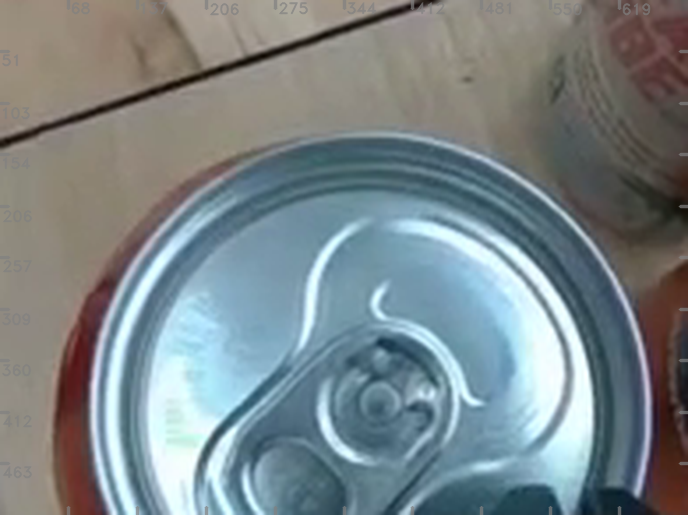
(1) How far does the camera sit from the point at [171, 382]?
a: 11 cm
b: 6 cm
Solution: a: 11 cm
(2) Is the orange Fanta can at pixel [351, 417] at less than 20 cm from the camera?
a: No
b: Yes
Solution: b: Yes
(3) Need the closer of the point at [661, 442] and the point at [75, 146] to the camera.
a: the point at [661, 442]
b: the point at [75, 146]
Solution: a: the point at [661, 442]
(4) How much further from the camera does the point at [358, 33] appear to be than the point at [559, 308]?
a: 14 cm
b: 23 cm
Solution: a: 14 cm
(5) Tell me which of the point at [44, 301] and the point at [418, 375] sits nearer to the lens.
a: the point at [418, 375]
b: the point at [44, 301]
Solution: a: the point at [418, 375]
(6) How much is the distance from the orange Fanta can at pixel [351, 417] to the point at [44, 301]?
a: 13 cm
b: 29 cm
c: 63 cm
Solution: a: 13 cm
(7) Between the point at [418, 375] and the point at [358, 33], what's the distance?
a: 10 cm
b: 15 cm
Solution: b: 15 cm
